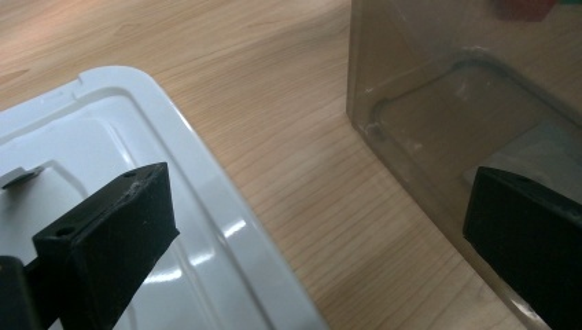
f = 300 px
The distance between the lens and the white lid at (91, 136) is 18.0 centimetres.
Measured from the camera, the surface at (195, 248) is 14.1 centimetres away.
Between the surface at (245, 249) and the surface at (412, 96), the one closer to the camera is the surface at (245, 249).
Seen from the camera, the surface at (199, 294) lies at a depth of 12.9 centimetres.
The surface at (273, 55) is at a depth of 21.3 centimetres.
The Euclidean distance from the surface at (199, 294) to the white lid at (91, 136) measures 12.1 centimetres.
The estimated distance from the surface at (195, 248) to the surface at (67, 44) is 20.1 centimetres.
